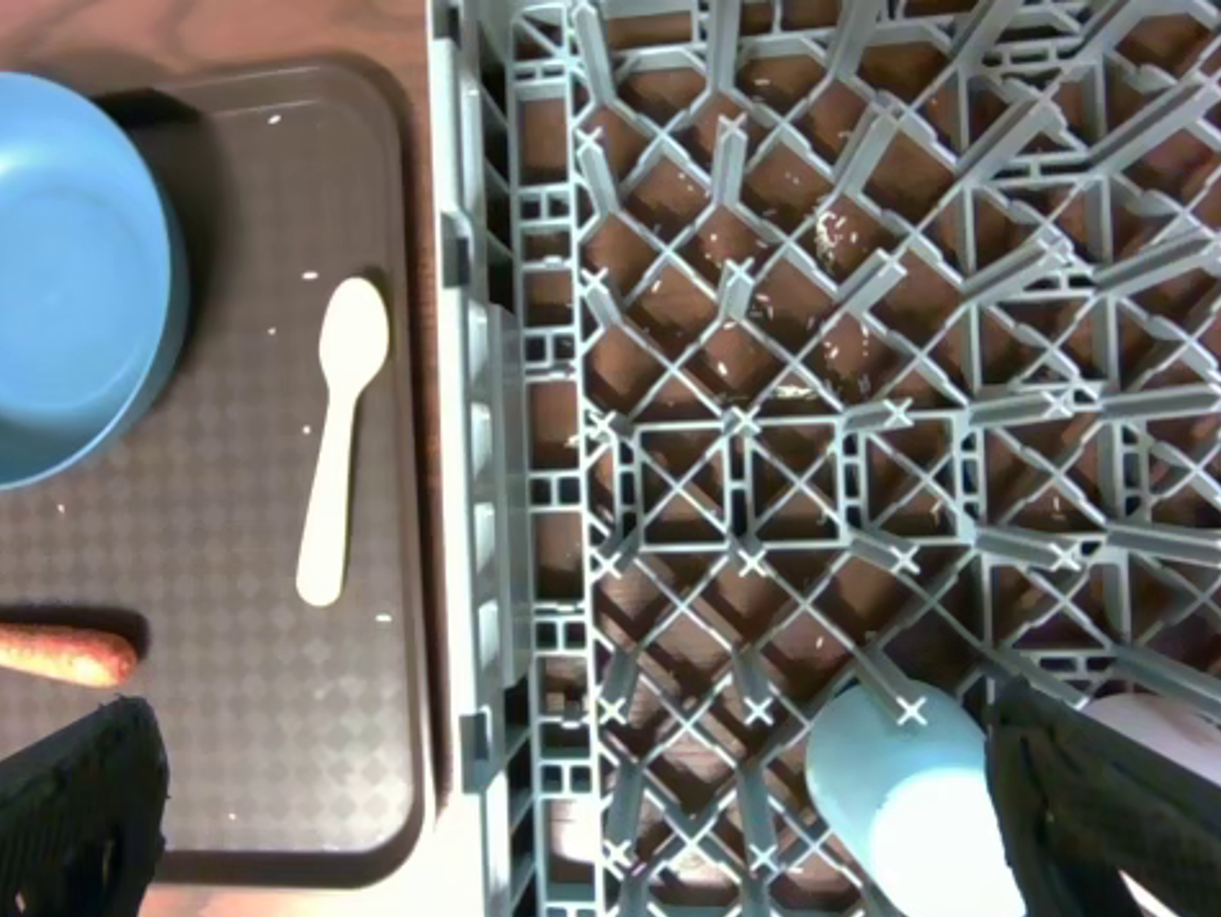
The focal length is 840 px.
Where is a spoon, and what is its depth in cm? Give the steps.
Position in the image: (356, 320)
Endpoints: (327, 604), (360, 279)
Size in the image = √((360 - 327)² + (604 - 279)²) = 327 px
Actual size ≈ 16.1 cm
Distance = focal length · actual size / size in the image = 840 · 16.1 / 327 = 41.4 cm
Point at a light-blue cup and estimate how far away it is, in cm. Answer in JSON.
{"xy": [895, 774], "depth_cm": 28.7}
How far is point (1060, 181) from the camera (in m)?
0.356
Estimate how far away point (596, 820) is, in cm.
38.7
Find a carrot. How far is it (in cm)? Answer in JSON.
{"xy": [88, 658], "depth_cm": 41.5}
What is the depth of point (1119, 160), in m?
0.341
